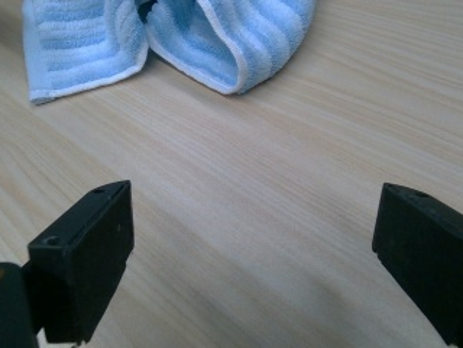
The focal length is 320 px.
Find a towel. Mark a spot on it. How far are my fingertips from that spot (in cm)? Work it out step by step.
Where the fingertips would meet: at (247, 192), depth: about 11.2 cm
Towel: at (227, 39), depth: about 16.6 cm
Ahead = object depth - fingertip depth = 16.6 - 11.2 = 5.4 cm
Right of the fingertips: about -0.6 cm
Down from the fingertips: about -7.7 cm
Distance = sqrt(ahead^2 + right^2 + down^2) = sqrt(5.4^2 + (-0.6)^2 + (-7.7)^2) = 9.4 cm
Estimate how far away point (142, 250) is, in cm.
13.3
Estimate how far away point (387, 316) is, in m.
0.11
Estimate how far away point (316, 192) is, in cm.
14.5
